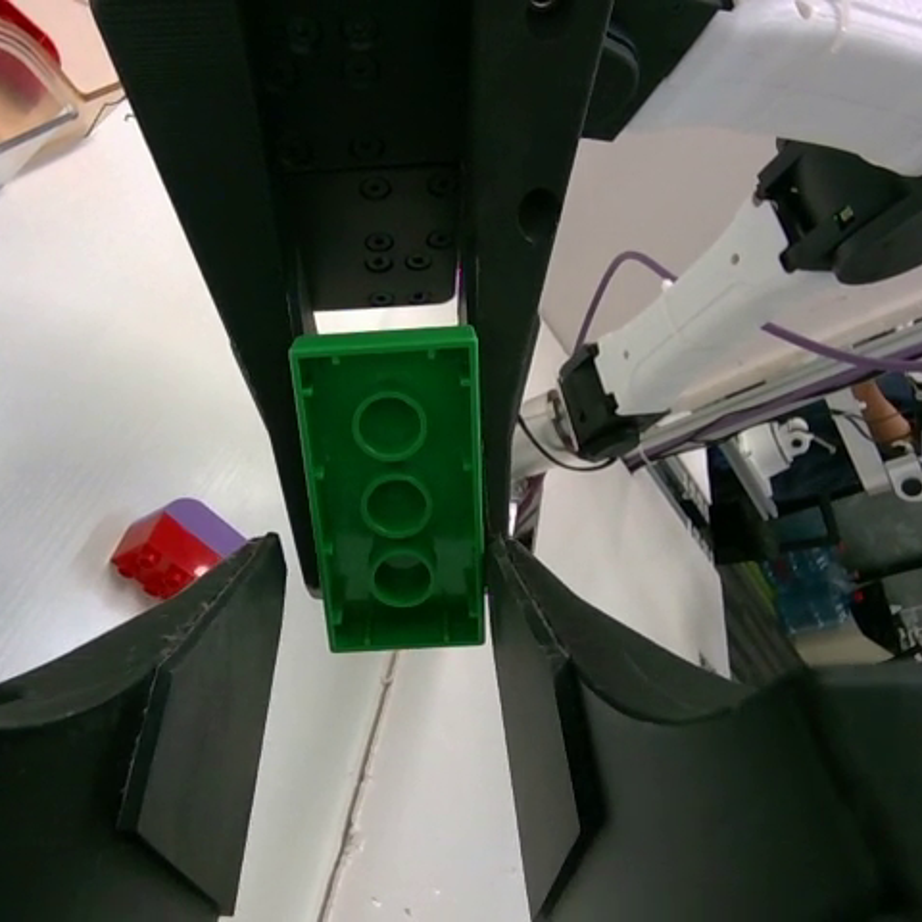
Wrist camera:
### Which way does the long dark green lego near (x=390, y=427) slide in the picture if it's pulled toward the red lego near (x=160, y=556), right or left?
left

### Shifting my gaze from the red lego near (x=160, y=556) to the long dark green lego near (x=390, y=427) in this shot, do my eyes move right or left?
right

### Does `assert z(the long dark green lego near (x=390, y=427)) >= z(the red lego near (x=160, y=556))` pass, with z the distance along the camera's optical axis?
no

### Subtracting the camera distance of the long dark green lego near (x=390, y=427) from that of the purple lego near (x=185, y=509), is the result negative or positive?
positive

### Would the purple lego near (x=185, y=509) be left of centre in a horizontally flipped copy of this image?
no

